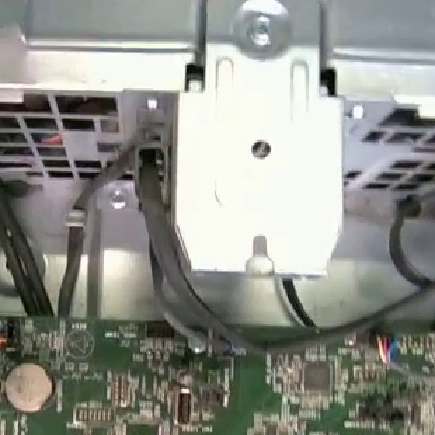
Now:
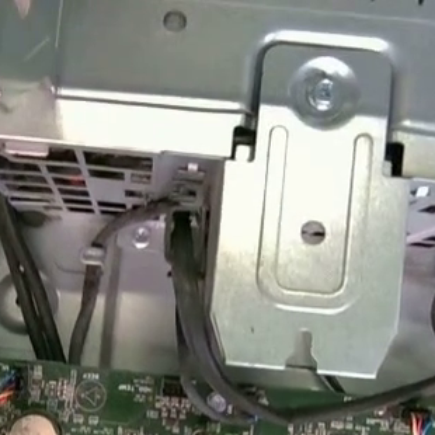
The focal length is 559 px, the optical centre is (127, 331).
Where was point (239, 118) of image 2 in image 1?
[189, 57]
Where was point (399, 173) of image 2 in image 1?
[333, 93]
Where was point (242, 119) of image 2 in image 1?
[192, 58]
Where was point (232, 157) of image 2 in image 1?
[185, 90]
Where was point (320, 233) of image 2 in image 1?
[267, 150]
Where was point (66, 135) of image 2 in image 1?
[38, 81]
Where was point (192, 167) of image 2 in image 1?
[152, 104]
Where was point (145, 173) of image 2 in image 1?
[112, 119]
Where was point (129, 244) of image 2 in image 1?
[108, 206]
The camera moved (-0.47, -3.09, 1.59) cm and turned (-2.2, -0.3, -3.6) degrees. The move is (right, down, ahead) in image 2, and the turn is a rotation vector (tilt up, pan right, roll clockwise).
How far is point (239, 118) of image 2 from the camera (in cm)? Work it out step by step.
Same point in image 1: (189, 57)
Lens distortion: small
With the camera's turn undone = (189, 57) rotated by (2.2, 0.3, 3.6) degrees = (211, 34)
Shift in y = 34 - 118 = -84 px
Pixels from centre = 34 - 331 = -297 px
Depth = (focal length · move down - pixels from centre · move ahead) / shift = (559 · (-3.09) - (-297) · 1.59) / (-84) = (-1727.31 - (-472.23)) / (-84) = -1255.08 / (-84) = 14.9 cm
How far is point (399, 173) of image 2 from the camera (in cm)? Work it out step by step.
Same point in image 1: (333, 93)
Lens distortion: small
With the camera's turn undone = (333, 93) rotated by (2.2, 0.3, 3.6) degrees = (355, 81)
Shift in y = 81 - 173 = -92 px
Pixels from centre = 81 - 331 = -250 px
Depth = (focal length · move down - pixels from centre · move ahead) / shift = (559 · (-3.09) - (-250) · 1.59) / (-92) = (-1727.31 - (-397.5)) / (-92) = -1329.81 / (-92) = 14.5 cm
